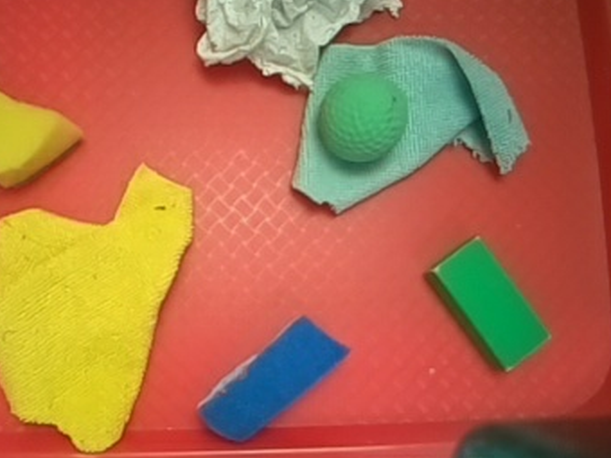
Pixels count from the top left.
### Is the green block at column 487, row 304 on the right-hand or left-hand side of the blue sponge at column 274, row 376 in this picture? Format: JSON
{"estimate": "right"}

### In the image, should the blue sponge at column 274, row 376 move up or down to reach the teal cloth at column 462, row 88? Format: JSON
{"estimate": "up"}

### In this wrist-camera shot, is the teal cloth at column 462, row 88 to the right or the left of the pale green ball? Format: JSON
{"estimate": "right"}

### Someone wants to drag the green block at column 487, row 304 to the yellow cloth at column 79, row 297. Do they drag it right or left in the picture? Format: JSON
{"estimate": "left"}

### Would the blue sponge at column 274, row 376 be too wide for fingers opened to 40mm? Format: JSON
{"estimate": false}

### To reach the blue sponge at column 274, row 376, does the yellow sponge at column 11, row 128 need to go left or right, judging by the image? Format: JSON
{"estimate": "right"}

